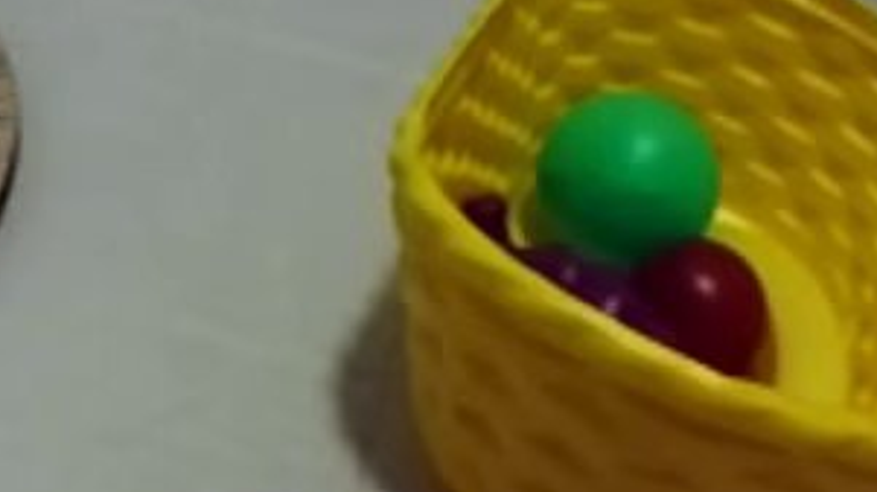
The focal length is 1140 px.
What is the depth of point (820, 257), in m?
0.400
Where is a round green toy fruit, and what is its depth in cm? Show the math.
Location: (624, 170)
Edge pixels: (627, 94), (627, 263)
Span in the image = 263 - 94 = 169 px
Physical span ≈ 5.6 cm
Depth = focal length * physical span / span in the image = 1140 * 5.6 / 169 = 37.8 cm
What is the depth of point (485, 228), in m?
0.340
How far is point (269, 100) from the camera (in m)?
0.438
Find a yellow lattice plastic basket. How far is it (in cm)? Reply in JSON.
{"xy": [694, 481], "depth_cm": 24.9}
